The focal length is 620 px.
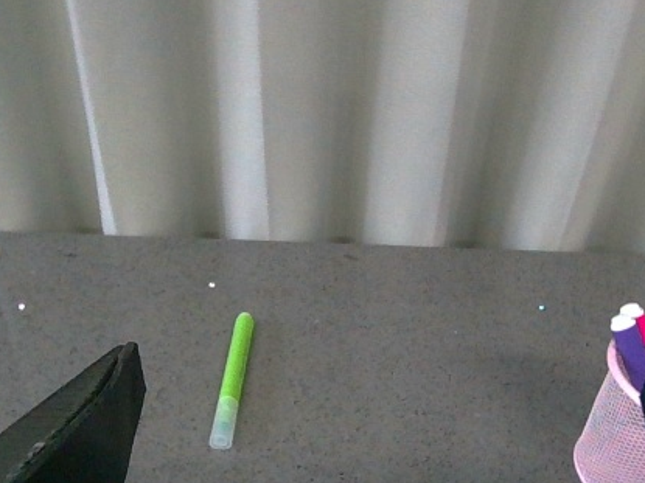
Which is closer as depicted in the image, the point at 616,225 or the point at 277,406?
the point at 277,406

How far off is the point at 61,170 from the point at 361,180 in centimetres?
31.6

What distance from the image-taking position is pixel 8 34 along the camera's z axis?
1.843 ft

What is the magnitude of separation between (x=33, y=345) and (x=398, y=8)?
1.370ft

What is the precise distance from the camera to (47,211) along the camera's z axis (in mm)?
674

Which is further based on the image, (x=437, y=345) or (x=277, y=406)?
(x=437, y=345)

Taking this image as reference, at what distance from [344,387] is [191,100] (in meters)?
0.314

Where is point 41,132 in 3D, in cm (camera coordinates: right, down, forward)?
(-28.3, -11.0, 62.6)

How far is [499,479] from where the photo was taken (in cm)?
41.3

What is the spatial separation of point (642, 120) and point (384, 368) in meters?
0.371

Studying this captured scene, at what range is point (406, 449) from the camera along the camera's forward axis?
1.411ft

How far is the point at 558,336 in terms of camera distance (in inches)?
21.35

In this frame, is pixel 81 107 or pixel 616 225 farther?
pixel 616 225

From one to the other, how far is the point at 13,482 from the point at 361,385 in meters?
0.426

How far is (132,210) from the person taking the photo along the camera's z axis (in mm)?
642

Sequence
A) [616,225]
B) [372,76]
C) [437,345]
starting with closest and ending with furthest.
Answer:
1. [437,345]
2. [372,76]
3. [616,225]

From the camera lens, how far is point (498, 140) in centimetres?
63.5

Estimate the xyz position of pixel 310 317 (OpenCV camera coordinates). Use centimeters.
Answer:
(-1.1, 6.7, 54.9)

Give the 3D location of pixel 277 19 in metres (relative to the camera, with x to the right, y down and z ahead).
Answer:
(-0.038, -0.189, 0.527)

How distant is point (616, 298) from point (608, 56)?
0.746 ft

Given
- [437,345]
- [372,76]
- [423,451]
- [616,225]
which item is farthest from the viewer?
[616,225]

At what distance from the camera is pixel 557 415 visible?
46.2cm

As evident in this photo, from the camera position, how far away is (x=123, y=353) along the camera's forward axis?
0.095 meters
